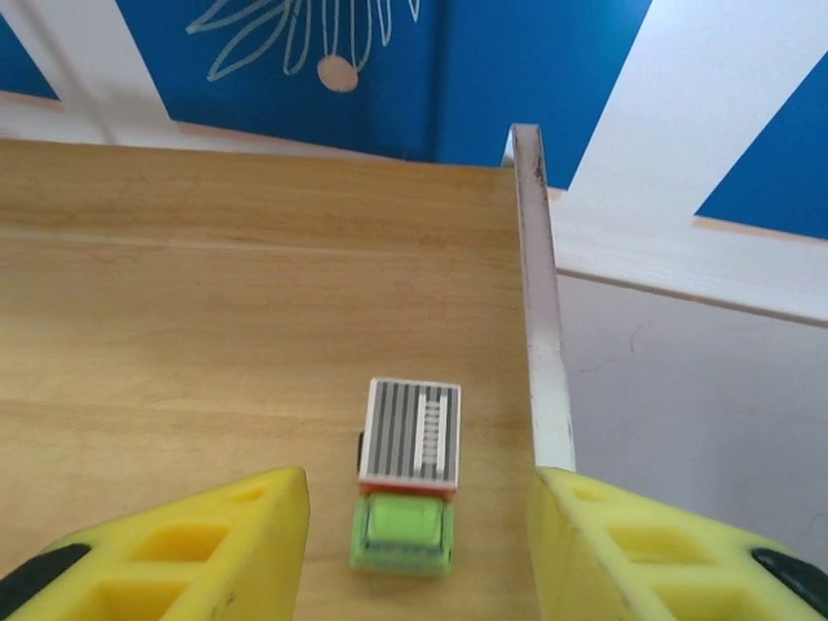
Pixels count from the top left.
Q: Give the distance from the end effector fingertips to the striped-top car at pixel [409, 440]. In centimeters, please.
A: approx. 4.1 cm
